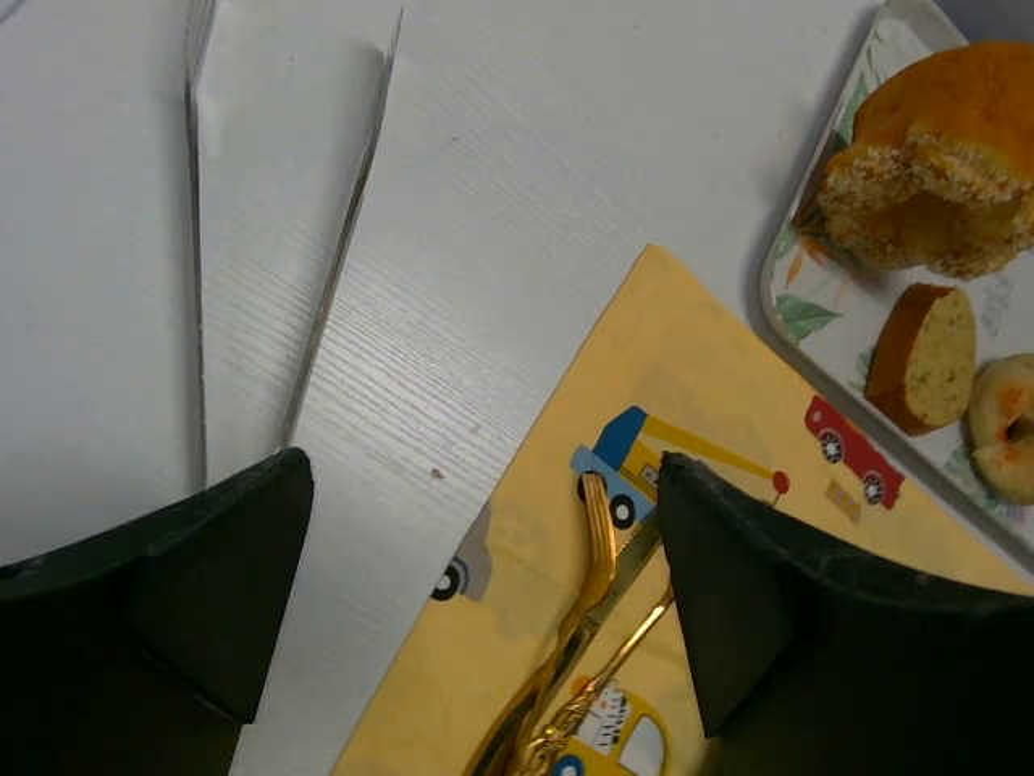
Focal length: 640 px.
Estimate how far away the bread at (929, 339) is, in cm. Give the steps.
Actual span ≈ 10.2 cm
Edge pixels: (908, 432), (942, 287)
Span in pixels = √((942 − 908)² + (432 − 287)²) = 149 px
Depth = focal length × actual span / span in pixels = 640 × 10.2 / 149 = 43.8 cm
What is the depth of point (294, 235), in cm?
28.8
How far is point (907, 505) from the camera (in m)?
0.438
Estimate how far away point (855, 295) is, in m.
0.428
